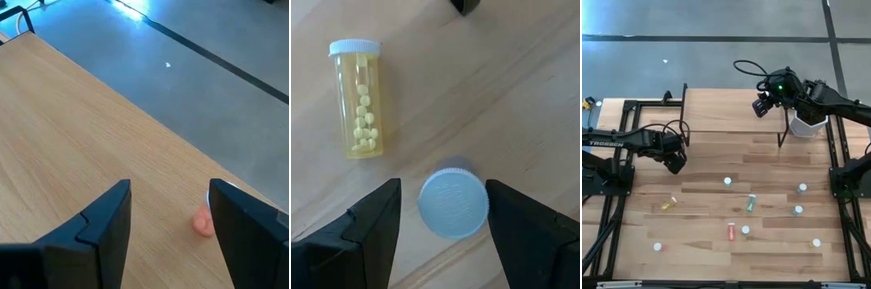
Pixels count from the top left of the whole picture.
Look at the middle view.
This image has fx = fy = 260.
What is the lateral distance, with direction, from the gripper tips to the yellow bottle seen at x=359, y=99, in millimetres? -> Left: 49 millimetres
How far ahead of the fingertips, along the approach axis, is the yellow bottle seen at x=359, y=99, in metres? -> 0.059 metres
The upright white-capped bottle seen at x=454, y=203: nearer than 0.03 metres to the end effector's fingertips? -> Yes
